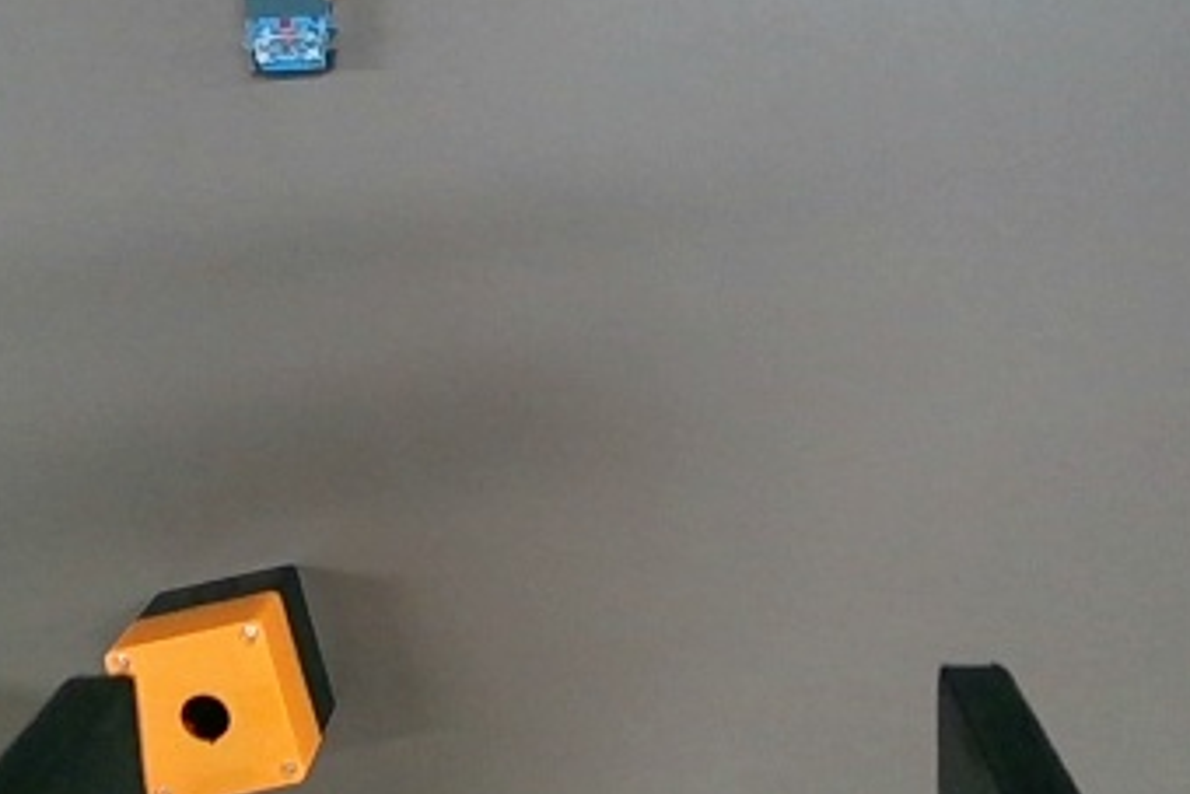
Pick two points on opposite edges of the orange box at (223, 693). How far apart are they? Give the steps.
Real span ≈ 9.4 cm
Edges: (193, 589), (251, 790)
Span in pixels = √((251 - 193)² + (790 - 589)²) = 209 px
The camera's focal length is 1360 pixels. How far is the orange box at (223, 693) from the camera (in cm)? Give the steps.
Depth = focal length · real span / span in pixels = 1360 · 9.4 / 209 = 61.2 cm
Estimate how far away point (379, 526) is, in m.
0.64
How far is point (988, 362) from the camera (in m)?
0.63
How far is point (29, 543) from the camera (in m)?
0.64
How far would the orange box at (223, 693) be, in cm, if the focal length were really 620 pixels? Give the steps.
Depth = focal length · real span / span in pixels = 620 · 9.4 / 209 = 27.9 cm
